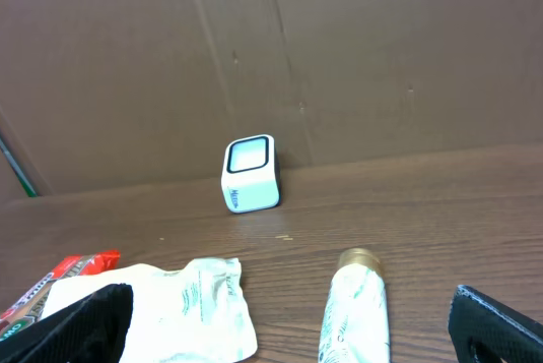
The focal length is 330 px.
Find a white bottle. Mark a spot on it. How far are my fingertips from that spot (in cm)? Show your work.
Where the fingertips would meet: at (287, 302), depth ≈ 9.5 cm
White bottle: at (355, 342), depth ≈ 24.0 cm
Ahead = object depth − fingertip depth = 24.0 − 9.5 = 14.5 cm
Right of the fingertips ≈ 4.9 cm
Down from the fingertips ≈ 8.2 cm
Distance = √(ahead² + right² + down²) = √(14.5² + 4.9² + 8.2²) = 17.4 cm
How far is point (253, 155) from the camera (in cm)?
56.1
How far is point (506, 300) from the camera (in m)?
0.291
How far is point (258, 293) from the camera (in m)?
0.371
